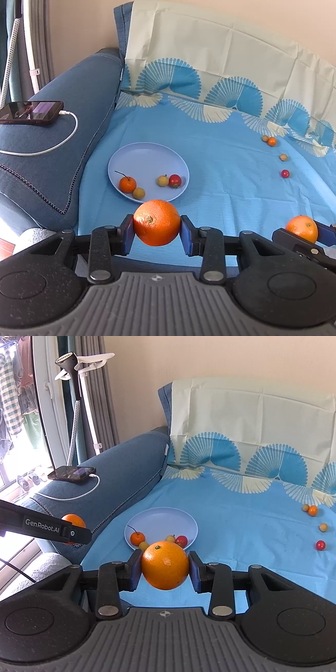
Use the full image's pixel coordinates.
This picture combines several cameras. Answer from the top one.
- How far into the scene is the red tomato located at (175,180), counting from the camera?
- Maybe 45.8 centimeters.
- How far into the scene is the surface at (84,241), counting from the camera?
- Maybe 9.1 centimeters.
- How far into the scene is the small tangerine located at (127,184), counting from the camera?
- Maybe 41.5 centimeters.
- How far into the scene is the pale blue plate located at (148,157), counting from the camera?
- Maybe 51.3 centimeters.
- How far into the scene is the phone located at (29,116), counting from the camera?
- Maybe 30.1 centimeters.
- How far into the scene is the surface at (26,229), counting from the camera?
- Maybe 28.3 centimeters.
